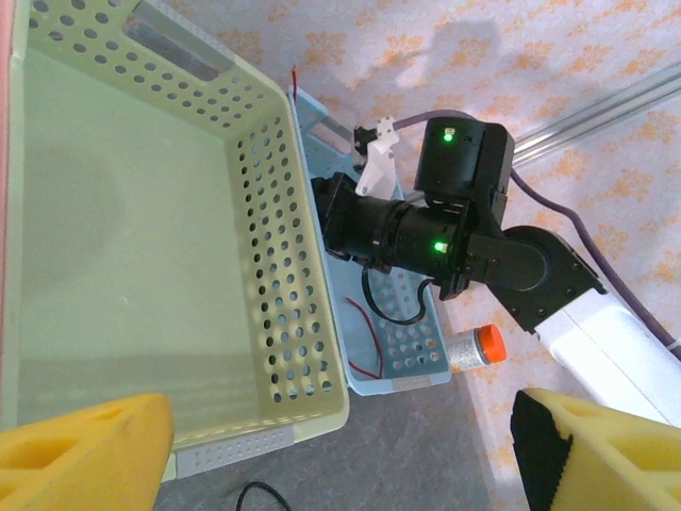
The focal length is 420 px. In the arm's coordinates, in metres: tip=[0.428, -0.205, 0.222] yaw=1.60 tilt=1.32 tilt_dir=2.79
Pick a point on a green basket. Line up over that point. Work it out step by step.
Green basket: at (139, 267)
Going straight down, the gripper lands: left of the picture
Gap right in the picture ≈ 0.028 m
Gap up in the picture ≈ 0.142 m
Picture right, in the arm's axes = (cos(yaw), sin(yaw)) = (cos(1.60), sin(1.60)) = (-0.029, 1.000)
Picture up, in the arm's axes = (-sin(yaw), cos(yaw)) = (-1.000, -0.029)
Move = gap right * picture right + gap up * picture up = 0.028 * (-0.029, 1.000) + 0.142 * (-1.000, -0.029) = (-0.143, 0.024) m
New position = tip + move = (0.428, -0.205) + (-0.143, 0.024) = (0.285, -0.181) m
Length of the move = sqrt((-0.143)^2 + 0.024^2) = 0.145 m
Lined up before moving (within 0.02 m)? 0.145 >= 0.02, so no
